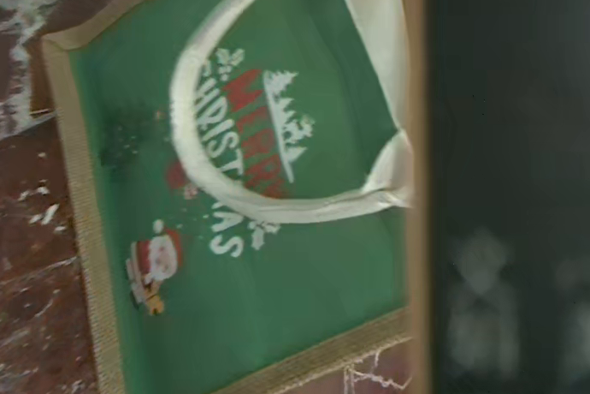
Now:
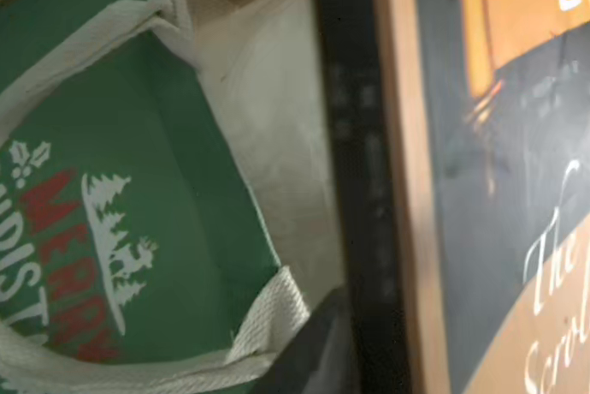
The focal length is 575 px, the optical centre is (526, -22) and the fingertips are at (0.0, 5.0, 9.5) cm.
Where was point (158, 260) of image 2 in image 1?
[315, 131]
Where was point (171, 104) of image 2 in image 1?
[325, 21]
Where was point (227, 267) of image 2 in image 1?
[362, 133]
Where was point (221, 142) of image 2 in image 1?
[360, 44]
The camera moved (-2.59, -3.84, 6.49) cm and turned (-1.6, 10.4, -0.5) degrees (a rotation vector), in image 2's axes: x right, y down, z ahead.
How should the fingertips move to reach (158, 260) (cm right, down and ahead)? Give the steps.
In image 1: (315, 131)
Lens distortion: small
Without the rotation = (315, 131) rotated by (1.6, -10.4, 0.5) degrees = (187, 124)
Shift in y = 124 - 260 = -136 px
Pixels from centre = 124 - (-22) = 146 px
Depth = (focal length * move down - pixels from centre * move ahead) / shift = (575 * (-3.84) - 146 * 6.49) / (-136) = (-2208 - 947.54) / (-136) = -3155.54 / (-136) = 23.2 cm
Right of the camera: about -14.9 cm
Down from the camera: about 10.6 cm
Offset = (right, down, depth) - fingertips = (-14.9, 10.6, 23.2) - (0.0, 5.0, 9.5) = (-14.9, 5.6, 13.7) cm
Would the fingertips close on that exact spot? no
